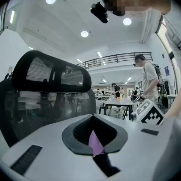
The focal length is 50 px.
viewer distance to pixel x=99, y=48: 12 ft.
viewer distance to pixel x=138, y=69: 8 ft.
viewer distance to pixel x=83, y=49: 13 ft.
viewer distance to pixel x=75, y=62: 18 ft.
far object pixel x=51, y=114 vs pixel x=68, y=96: Pixel x=68, y=96.
pixel x=51, y=114 / pixel x=75, y=62 distance: 21 ft.
distance between pixel x=68, y=96 and pixel x=99, y=48: 16 ft.
